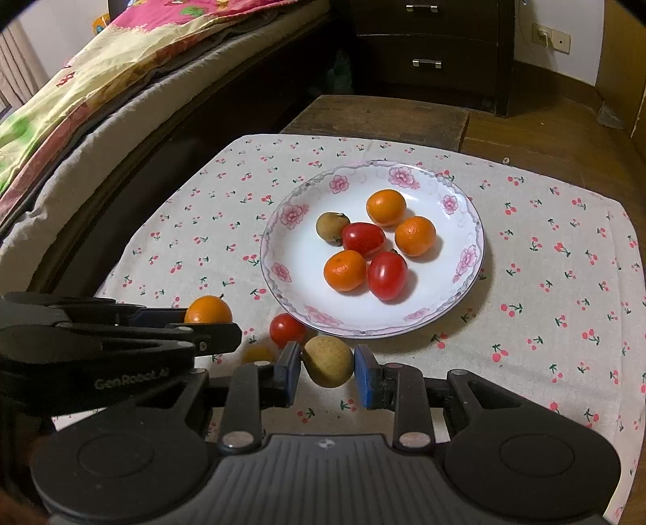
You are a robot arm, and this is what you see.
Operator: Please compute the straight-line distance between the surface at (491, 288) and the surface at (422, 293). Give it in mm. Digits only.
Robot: 62
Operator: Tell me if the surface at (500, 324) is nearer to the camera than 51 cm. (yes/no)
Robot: yes
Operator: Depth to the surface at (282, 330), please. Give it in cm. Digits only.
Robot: 22.2
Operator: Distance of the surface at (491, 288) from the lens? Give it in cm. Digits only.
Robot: 22.3
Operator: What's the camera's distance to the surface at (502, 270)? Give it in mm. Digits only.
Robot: 228
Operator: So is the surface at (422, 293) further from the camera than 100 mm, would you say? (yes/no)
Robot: yes
